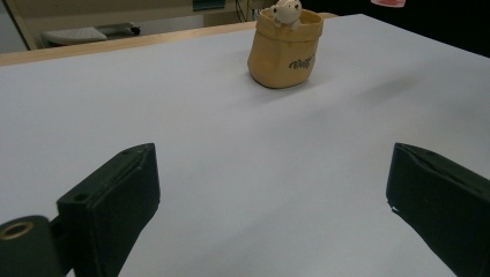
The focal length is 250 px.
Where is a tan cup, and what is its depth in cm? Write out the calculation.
Location: (281, 58)
Edge pixels: (254, 40), (314, 55)
Size in pixels = sqrt((314 - 254)^2 + (55 - 40)^2) = 62 px
Actual size ≈ 7.5 cm
Depth = focal length * actual size / size in pixels = 250 * 7.5 / 62 = 30.2 cm
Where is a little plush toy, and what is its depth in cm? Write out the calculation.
Location: (288, 13)
Edge pixels: (273, 15), (299, 15)
Size in pixels = 299 - 273 = 26 px
Actual size ≈ 2.7 cm
Depth = focal length * actual size / size in pixels = 250 * 2.7 / 26 = 26.0 cm
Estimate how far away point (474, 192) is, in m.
0.062
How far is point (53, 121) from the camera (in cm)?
23.5
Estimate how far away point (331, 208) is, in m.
0.187
